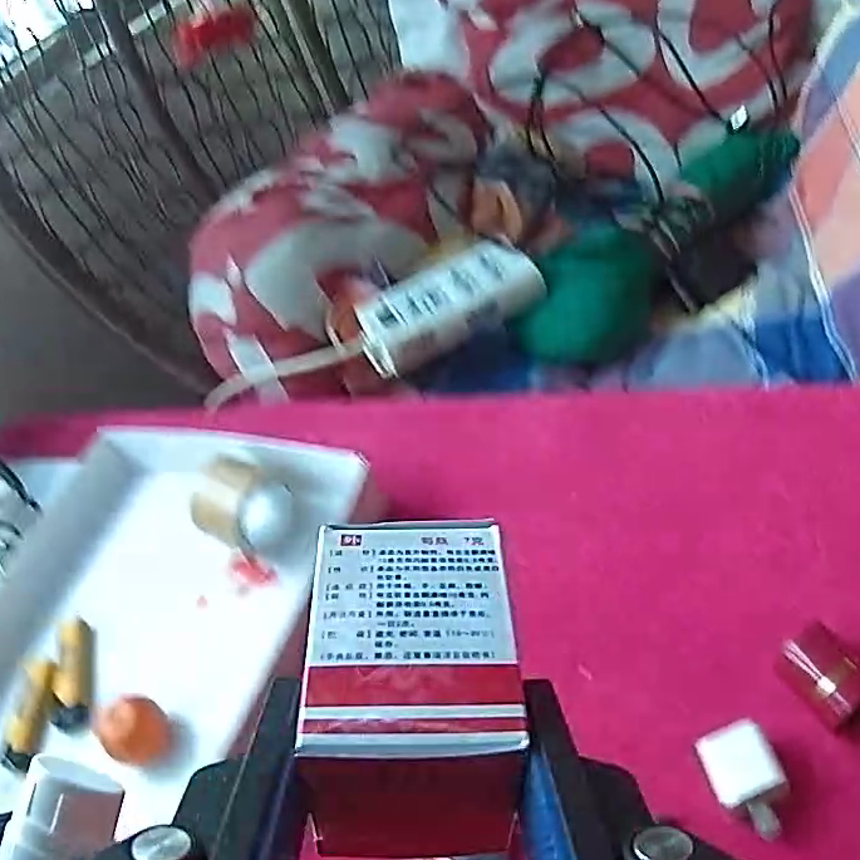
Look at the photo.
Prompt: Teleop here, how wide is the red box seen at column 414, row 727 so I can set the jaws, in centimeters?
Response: About 3.0 centimeters, judging by the image.

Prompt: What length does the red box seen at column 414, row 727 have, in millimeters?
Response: Looks like 55 millimeters.

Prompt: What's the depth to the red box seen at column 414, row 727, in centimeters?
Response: About 10.1 centimeters.

